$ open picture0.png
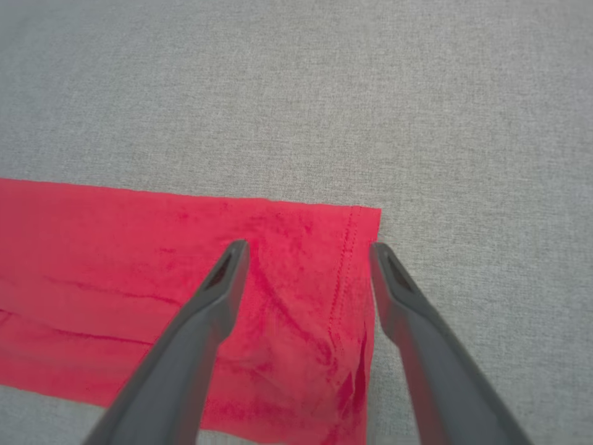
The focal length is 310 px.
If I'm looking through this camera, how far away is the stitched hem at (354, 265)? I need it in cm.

17.0

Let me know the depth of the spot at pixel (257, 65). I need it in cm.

23.4

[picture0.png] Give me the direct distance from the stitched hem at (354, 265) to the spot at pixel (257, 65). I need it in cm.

17.2

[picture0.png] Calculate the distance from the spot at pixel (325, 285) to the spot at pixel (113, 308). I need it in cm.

13.2

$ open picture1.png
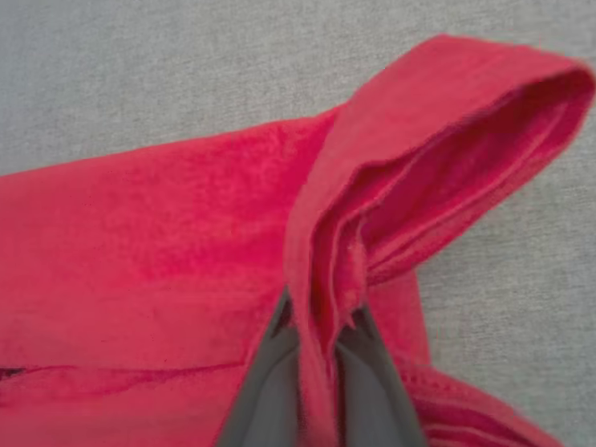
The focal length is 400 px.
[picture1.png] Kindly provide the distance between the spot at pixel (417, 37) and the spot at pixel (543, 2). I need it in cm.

5.2

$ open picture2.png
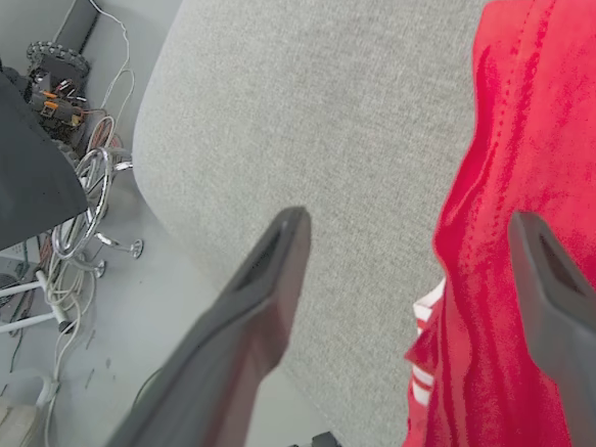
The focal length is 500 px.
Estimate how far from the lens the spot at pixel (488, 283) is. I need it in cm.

12.1

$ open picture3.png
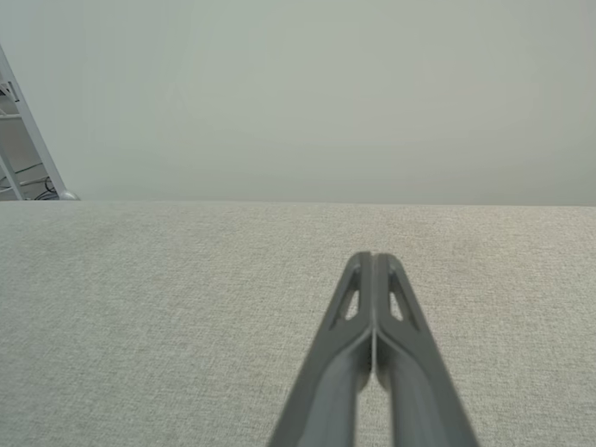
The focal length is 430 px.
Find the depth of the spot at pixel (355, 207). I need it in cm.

45.2

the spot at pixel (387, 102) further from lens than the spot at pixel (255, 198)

No

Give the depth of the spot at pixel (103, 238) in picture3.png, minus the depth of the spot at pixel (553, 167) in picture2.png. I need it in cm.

33.2

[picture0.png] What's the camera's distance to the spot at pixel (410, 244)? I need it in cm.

17.6

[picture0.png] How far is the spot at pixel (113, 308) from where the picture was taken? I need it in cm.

18.6

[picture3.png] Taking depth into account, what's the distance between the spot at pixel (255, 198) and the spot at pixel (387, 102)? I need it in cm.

29.1

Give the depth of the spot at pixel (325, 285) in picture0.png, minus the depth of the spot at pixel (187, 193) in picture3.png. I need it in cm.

-63.6

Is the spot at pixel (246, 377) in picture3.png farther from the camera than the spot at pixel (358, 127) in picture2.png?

Yes

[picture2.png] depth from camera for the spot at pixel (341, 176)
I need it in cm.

22.2

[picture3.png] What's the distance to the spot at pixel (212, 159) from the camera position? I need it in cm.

74.7

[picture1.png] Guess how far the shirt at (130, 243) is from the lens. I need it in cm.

17.1

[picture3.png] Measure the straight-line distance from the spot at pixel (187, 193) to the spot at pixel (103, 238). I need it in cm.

36.9

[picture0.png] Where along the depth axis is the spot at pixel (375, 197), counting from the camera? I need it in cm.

18.7

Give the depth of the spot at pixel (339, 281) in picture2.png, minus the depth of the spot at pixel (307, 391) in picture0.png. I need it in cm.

6.0

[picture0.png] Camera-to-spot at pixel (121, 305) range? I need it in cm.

18.6

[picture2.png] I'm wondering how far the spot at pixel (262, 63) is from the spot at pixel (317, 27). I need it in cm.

4.9

